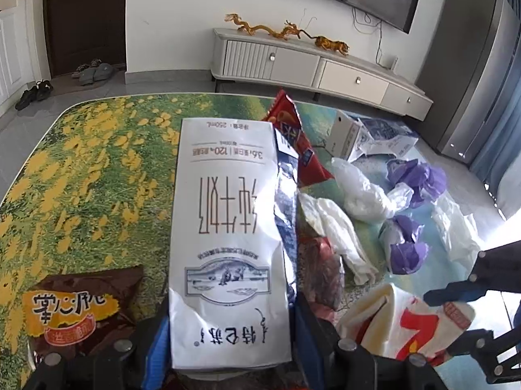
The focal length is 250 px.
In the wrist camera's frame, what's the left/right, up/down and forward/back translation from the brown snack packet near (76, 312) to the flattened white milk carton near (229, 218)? 77 millimeters to the right, then 46 millimeters up, then 7 millimeters forward
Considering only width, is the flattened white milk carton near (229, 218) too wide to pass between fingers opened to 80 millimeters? no
